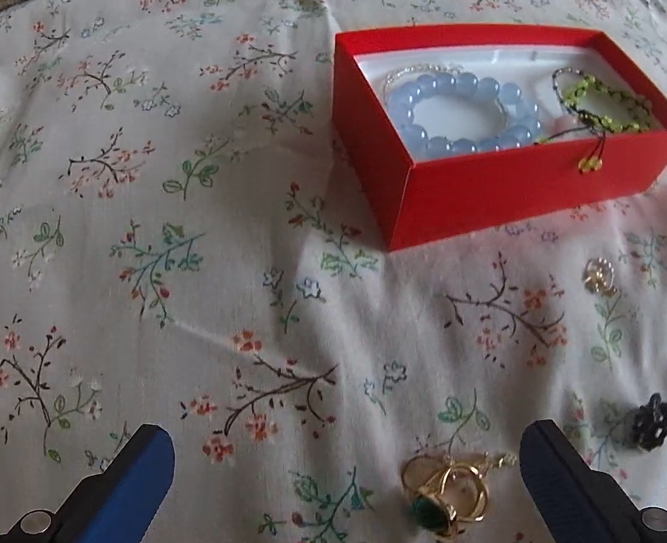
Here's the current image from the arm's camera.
As the crow flies, the green stone @ column 432, row 515 to the point at column 560, row 395 is 7.3 cm.
Of the pair the green stone @ column 432, row 515 and the red box @ column 520, row 189, the one farther out is the red box.
Of the point at column 463, row 510 and the point at column 397, row 350, the one with the larger depth is the point at column 397, row 350.
Measured point to point, the point at column 515, row 516 and the red box @ column 520, row 189 are 13.8 cm apart.
Of the point at column 515, row 516 and the point at column 255, row 220, the one nearer the lens is the point at column 515, row 516.
